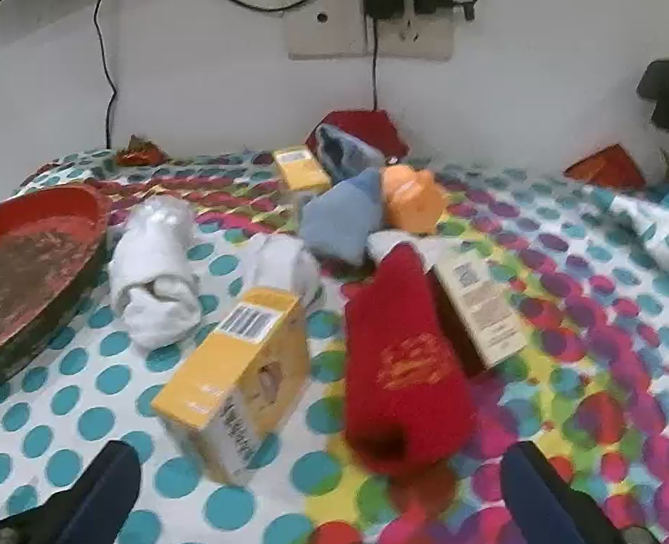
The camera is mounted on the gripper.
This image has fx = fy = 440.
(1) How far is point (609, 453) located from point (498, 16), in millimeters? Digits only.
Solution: 381
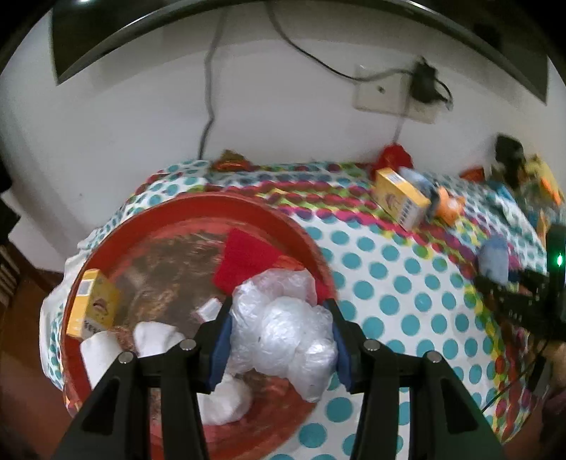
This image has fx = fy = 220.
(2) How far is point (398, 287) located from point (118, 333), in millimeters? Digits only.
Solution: 333
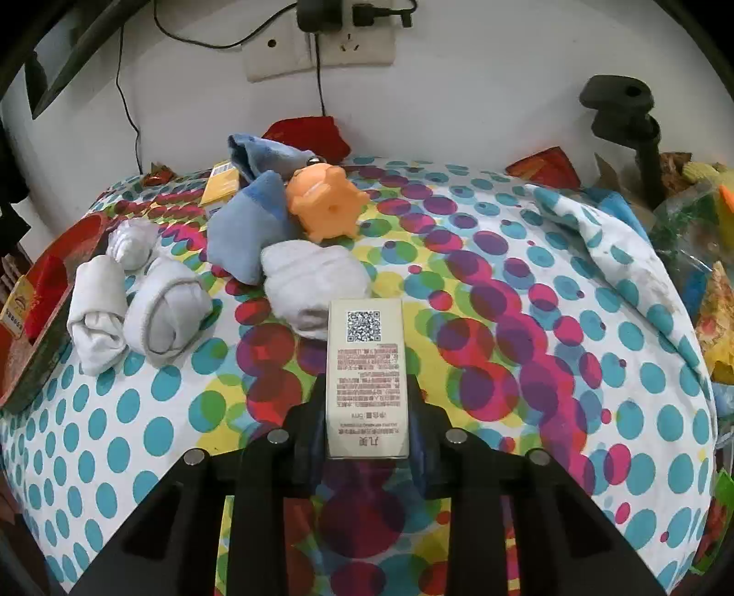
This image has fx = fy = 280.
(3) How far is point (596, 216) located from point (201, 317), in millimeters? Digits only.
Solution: 282
